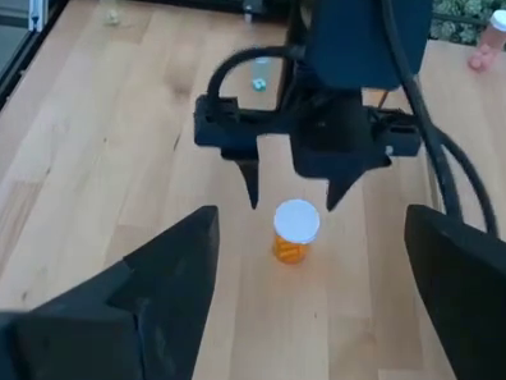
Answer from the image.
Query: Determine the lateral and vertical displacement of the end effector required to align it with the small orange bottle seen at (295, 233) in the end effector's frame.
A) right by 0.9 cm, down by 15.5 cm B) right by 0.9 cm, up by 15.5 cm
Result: A
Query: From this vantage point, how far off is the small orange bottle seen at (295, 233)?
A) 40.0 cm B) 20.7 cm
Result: A
